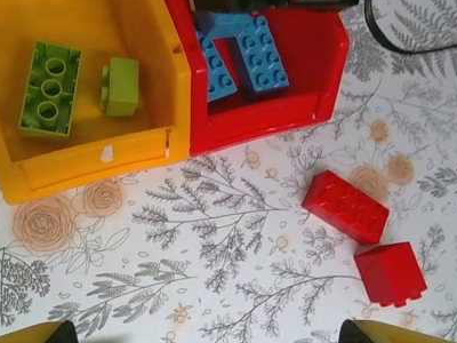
(1) If this photo were rotated 180 degrees, which would then sit nearer the bottom edge, the blue lego at (263, 72) or the red lego at (339, 204)?
[A] the blue lego
[B] the red lego
Solution: A
(2) Keeping the red lego at (339, 204) visible while masking the blue lego at (263, 72), from which side of the image should a card slide in: right or left?
[A] left
[B] right
Solution: A
(3) If you number the objects in this photo along a horizontal line so that the red lego at (339, 204) gets a larger number than the blue lego at (263, 72), do you start counting from the left or right?
[A] left
[B] right
Solution: A
